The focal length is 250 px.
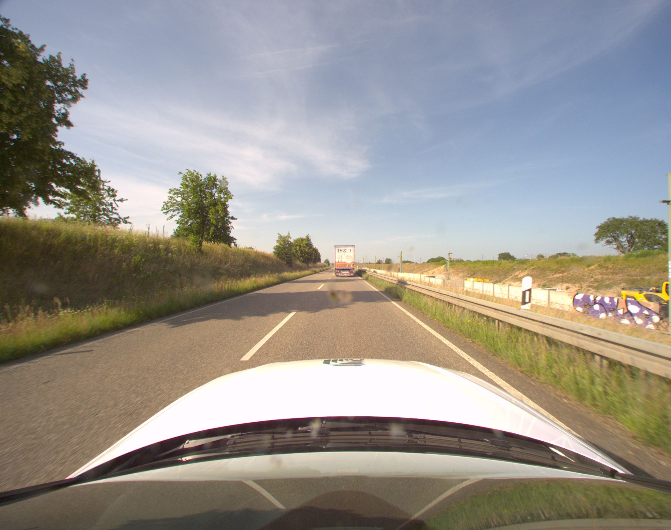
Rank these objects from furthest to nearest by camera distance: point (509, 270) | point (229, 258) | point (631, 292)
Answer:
point (509, 270), point (229, 258), point (631, 292)

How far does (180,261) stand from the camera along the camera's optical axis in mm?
15759

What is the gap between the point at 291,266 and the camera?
1937 inches

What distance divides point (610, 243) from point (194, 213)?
10121 centimetres

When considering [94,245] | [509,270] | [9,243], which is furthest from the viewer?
[509,270]

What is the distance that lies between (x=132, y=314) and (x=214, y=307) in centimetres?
282

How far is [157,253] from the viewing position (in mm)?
15646

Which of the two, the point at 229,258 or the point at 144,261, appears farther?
the point at 229,258

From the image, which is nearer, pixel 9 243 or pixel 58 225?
pixel 9 243

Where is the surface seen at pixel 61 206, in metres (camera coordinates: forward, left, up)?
(9.86, 10.95, 2.20)

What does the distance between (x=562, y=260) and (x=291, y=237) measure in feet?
183

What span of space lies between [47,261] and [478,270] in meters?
85.4

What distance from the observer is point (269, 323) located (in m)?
6.60

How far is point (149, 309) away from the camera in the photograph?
24.2 feet

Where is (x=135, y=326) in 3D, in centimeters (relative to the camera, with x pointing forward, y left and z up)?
(658, 536, -164)

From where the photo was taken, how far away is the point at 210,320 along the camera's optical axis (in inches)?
284

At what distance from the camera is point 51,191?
9.36 m

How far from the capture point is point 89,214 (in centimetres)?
3034

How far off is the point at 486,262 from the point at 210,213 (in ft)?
263

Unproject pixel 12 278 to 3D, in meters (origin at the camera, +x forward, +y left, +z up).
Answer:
(7.51, 9.81, -0.45)

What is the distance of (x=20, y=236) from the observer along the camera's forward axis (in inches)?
380

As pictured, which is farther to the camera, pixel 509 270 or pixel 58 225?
pixel 509 270

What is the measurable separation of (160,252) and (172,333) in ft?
41.4
